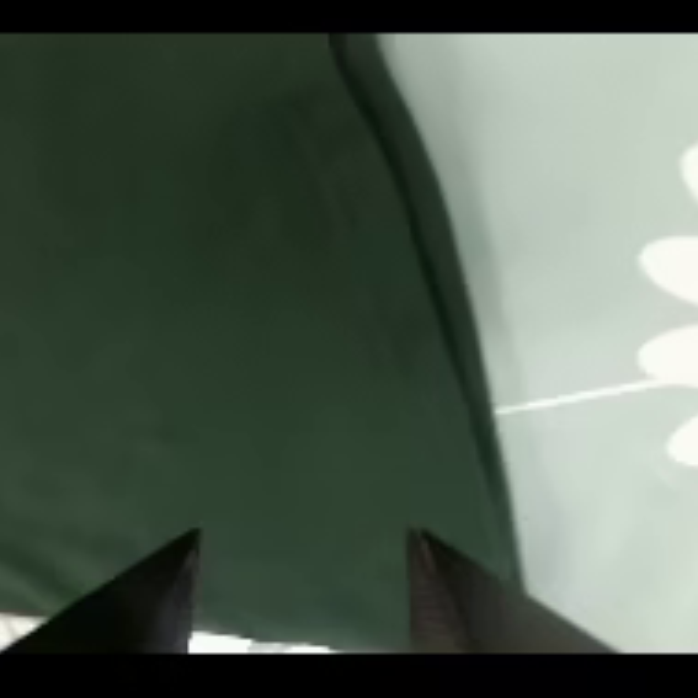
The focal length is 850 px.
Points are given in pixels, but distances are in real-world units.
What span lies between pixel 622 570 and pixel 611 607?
0.013 m

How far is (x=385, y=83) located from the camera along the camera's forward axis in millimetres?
188

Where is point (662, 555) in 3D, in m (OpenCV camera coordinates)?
(0.076, 0.050, 0.209)

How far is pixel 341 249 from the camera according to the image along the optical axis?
19.9 cm

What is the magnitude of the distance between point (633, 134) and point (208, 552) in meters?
0.166

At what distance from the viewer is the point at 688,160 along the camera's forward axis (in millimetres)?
177

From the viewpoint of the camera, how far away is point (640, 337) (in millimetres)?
191

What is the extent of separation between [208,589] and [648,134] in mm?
183

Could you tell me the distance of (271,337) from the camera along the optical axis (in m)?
0.212

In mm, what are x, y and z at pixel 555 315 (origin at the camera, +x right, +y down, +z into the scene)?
(47, -7, 197)

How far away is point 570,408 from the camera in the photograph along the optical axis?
0.666 feet

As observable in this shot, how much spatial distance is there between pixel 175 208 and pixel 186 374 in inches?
1.75

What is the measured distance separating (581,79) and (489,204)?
1.24 inches

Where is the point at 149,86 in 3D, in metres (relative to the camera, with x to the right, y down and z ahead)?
(-0.047, -0.062, 0.201)

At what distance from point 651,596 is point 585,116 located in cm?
11.9

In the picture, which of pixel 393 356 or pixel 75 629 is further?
pixel 393 356

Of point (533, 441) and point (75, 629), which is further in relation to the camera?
point (533, 441)

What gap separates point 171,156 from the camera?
20.6 cm

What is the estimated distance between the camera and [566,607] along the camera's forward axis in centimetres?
22.3

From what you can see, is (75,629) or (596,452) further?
(596,452)

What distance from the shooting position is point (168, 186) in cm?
20.9
